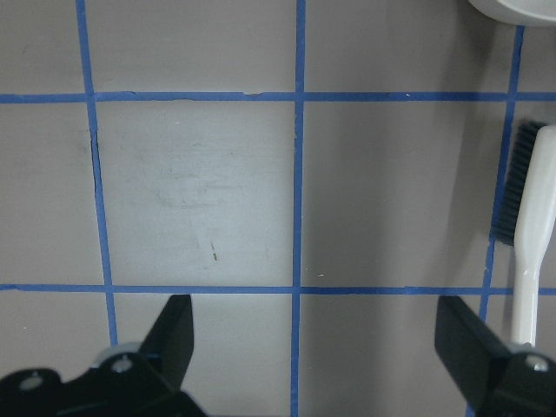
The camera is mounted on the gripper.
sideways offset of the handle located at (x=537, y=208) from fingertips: 25.0 cm to the right.
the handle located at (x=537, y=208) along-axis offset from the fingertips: 28.0 cm.
